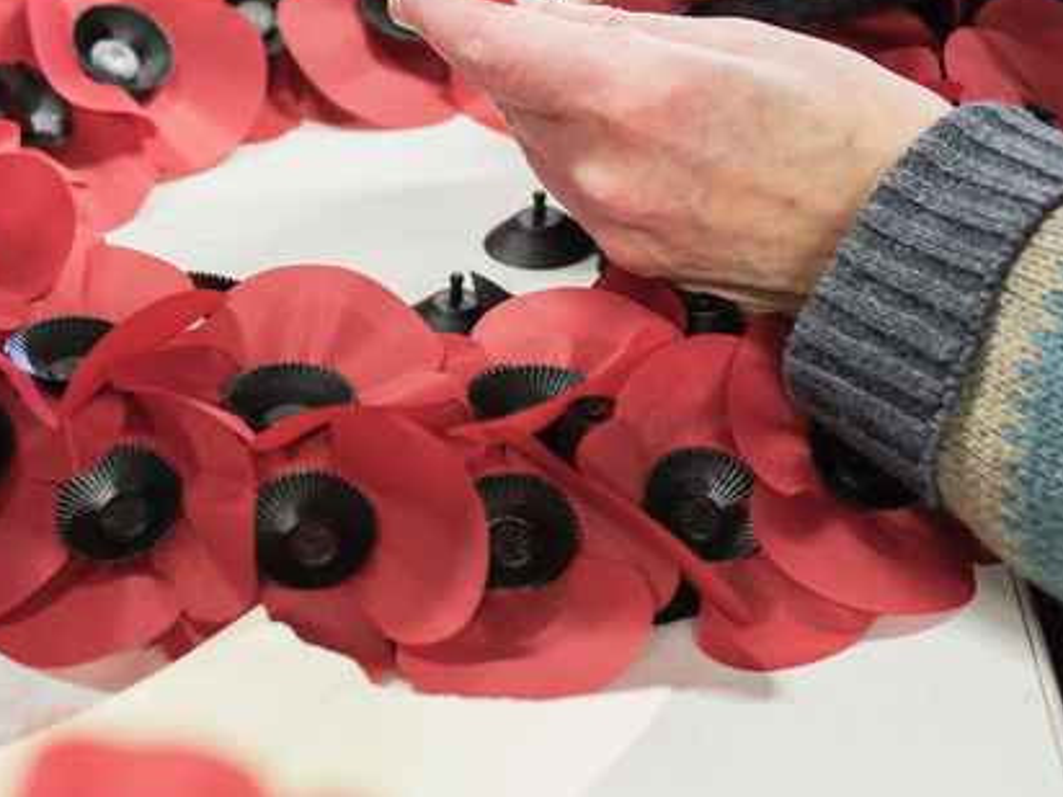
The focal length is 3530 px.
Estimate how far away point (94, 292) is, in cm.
100.6
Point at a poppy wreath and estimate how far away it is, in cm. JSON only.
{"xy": [233, 401], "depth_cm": 95.4}
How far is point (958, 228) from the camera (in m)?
0.928
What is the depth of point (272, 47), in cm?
114.6
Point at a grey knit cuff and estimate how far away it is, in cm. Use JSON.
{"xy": [927, 282], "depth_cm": 92.5}
